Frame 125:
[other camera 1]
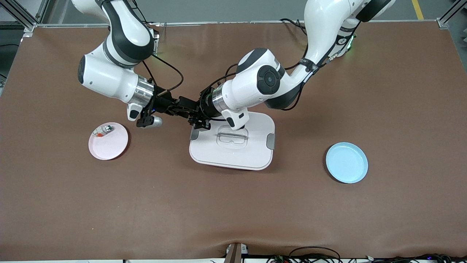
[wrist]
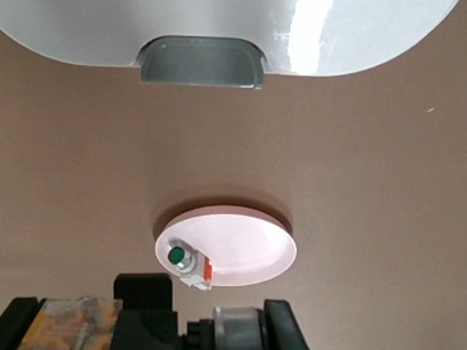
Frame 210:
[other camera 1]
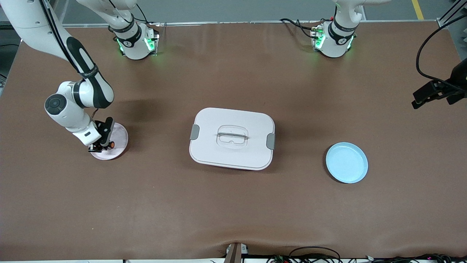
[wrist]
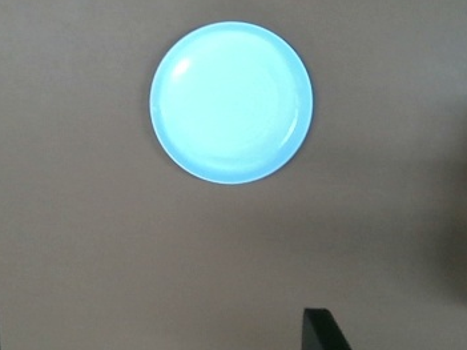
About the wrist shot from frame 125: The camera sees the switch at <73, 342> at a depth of 5 inches.
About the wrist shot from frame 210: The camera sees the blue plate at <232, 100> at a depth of 24 inches.
